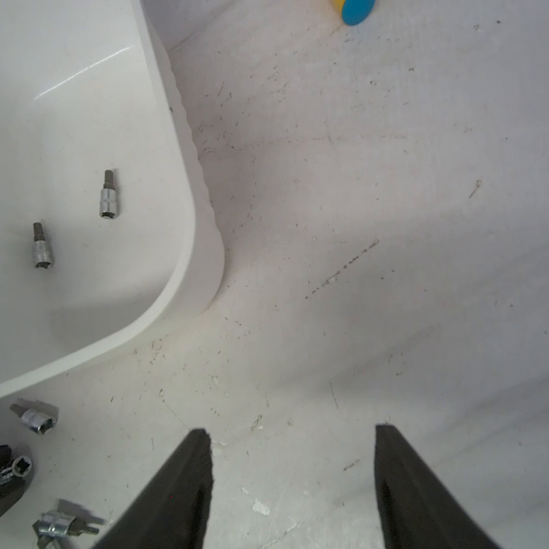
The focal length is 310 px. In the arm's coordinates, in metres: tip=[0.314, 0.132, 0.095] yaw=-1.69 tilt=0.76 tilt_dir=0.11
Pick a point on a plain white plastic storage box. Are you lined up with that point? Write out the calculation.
Plain white plastic storage box: pixel (43, 94)
Where the gripper would land if lowered straight down: (321, 405)
Gap right in the image: about -0.226 m
Gap up in the image: about 0.220 m
Image right, in the arm's axes = (cos(yaw), sin(yaw)) = (cos(-1.69), sin(-1.69)) = (-0.119, -0.993)
Image up, in the arm's axes = (-sin(yaw), cos(yaw)) = (0.993, -0.119)
Move = gap right * image right + gap up * image up = -0.226 * (-0.119, -0.993) + 0.220 * (0.993, -0.119) = (0.245, 0.198) m
Goal = tip + move = (0.314, 0.132) + (0.245, 0.198) = (0.559, 0.330) m
Length of the move = sqrt(0.245^2 + 0.198^2) = 0.315 m
Lined up (within 0.02 m)? 0.315 >= 0.02, so no
